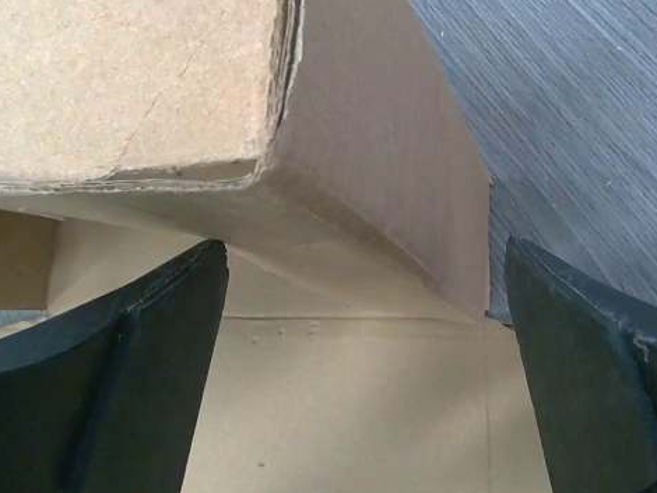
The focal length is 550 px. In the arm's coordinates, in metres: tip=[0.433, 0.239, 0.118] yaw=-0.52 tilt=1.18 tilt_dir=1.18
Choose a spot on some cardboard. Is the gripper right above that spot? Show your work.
Cardboard: pixel (178, 42)
Going straight down, the gripper lands at: (360, 247)
Offset right in the picture ≈ -0.009 m
Offset up in the picture ≈ 0.024 m
Picture right, in the arm's axes = (cos(yaw), sin(yaw)) = (cos(-0.52), sin(-0.52)) = (0.868, -0.497)
Picture up, in the arm's axes = (-sin(yaw), cos(yaw)) = (0.497, 0.868)
Move = offset right × picture right + offset up × picture up = -0.009 × (0.868, -0.497) + 0.024 × (0.497, 0.868) = (0.004, 0.025) m
Goal = tip + move = (0.433, 0.239) + (0.004, 0.025) = (0.437, 0.264) m
Distance to move = √(0.004² + 0.025²) = 0.025 m
Lined up (within 0.02 m)? 0.025 ≥ 0.02, so no
